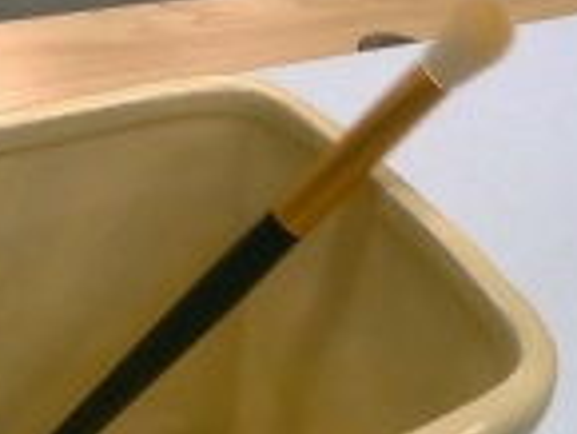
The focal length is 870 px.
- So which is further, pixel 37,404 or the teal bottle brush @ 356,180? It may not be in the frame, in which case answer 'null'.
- null
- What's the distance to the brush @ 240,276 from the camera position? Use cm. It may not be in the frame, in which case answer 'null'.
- 13.6 centimetres
